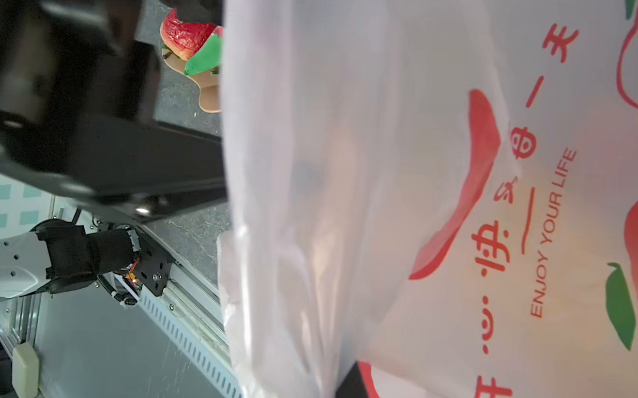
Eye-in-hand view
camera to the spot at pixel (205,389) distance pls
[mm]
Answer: about 508 mm
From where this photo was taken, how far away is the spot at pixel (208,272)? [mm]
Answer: about 487 mm
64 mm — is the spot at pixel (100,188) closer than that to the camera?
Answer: no
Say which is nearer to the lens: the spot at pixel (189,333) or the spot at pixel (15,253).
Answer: the spot at pixel (15,253)
